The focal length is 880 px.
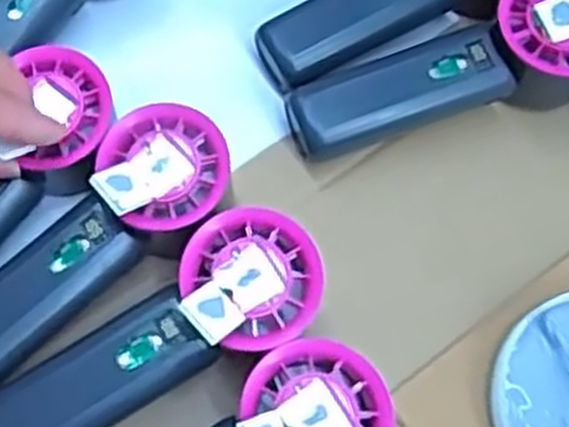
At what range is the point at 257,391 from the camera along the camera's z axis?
350mm

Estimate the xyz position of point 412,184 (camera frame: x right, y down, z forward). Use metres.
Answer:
(0.061, -0.015, 0.442)

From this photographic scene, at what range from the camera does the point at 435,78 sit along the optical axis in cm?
41.9

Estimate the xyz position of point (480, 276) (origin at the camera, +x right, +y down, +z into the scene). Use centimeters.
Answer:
(9.0, 2.8, 43.3)

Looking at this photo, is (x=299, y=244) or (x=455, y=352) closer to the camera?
(x=299, y=244)

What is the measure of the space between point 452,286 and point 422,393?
5.2 centimetres

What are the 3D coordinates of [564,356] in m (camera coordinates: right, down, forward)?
(0.119, 0.061, 0.410)

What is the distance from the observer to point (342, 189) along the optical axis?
1.426 ft

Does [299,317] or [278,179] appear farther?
[278,179]

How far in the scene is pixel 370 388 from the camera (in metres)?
0.355

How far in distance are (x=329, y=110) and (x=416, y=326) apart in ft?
0.348

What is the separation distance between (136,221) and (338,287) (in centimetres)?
10.8

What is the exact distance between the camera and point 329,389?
1.166 ft

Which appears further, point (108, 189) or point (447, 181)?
point (447, 181)

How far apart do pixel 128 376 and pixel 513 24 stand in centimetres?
23.7

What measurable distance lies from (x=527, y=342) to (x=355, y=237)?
0.282 feet

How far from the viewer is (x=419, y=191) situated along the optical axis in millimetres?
442

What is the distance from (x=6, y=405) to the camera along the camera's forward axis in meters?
0.355

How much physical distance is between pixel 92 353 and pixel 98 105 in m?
0.106

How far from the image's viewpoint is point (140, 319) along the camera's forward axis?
14.41 inches

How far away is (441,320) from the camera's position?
0.423m
